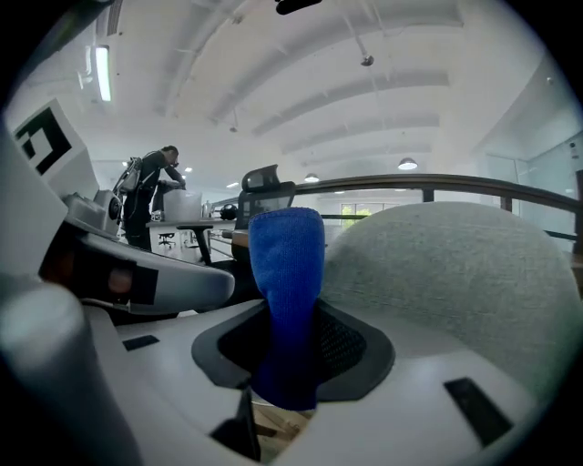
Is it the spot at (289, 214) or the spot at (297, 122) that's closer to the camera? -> The spot at (289, 214)
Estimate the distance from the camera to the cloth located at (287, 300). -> 0.09 metres
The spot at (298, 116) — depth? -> 3.00 metres
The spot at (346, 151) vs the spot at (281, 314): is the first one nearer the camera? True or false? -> False
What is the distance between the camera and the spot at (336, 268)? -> 0.12 metres
